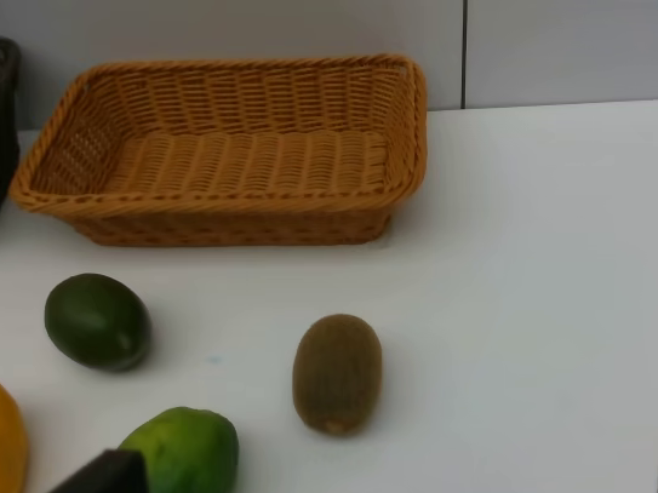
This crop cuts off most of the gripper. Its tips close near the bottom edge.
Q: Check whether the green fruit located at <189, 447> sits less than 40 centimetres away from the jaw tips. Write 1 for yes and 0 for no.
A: 1
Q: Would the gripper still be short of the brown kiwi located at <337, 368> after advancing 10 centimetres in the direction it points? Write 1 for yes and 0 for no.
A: 1
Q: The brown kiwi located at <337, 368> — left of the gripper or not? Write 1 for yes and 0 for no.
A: 1
